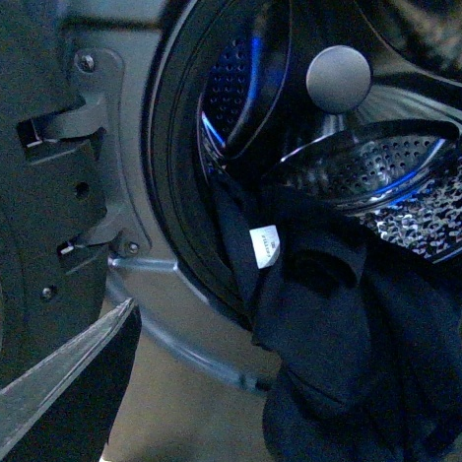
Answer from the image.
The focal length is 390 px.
Going 0.5 m along the direction the fingers point: short of the white label still? Answer in JSON.
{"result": false}
